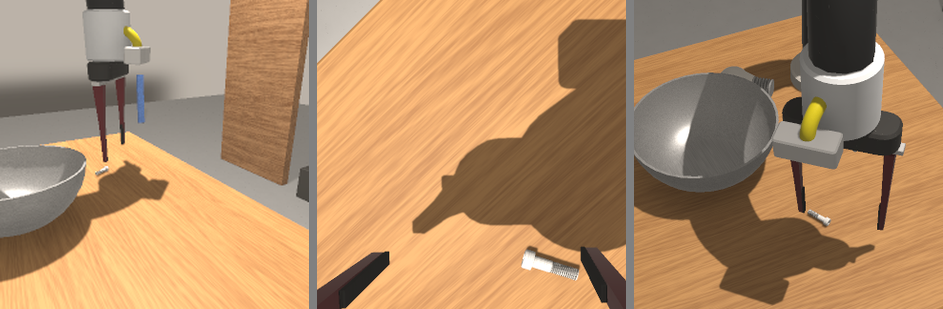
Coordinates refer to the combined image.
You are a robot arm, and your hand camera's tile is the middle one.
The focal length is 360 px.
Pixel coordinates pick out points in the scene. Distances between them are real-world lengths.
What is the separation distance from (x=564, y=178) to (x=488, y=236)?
49 millimetres

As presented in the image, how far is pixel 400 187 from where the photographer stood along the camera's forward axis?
0.190 meters

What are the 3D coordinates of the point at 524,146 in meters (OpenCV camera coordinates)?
(0.026, -0.004, 0.178)

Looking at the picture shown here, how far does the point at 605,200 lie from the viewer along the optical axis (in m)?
0.174

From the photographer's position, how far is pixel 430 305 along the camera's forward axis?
0.631 feet

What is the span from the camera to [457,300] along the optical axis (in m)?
0.190

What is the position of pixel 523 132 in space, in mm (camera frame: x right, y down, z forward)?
(26, -11, 178)

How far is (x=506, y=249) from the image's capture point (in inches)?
7.23

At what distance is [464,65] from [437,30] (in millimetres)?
22

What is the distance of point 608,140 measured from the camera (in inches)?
6.74

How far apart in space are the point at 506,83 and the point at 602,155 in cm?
6.0

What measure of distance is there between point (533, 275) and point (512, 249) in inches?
0.68

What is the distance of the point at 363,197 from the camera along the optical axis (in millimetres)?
194

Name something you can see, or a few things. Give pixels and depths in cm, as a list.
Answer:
- bolt (547, 266): 17.3 cm

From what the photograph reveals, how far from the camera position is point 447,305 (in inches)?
7.51
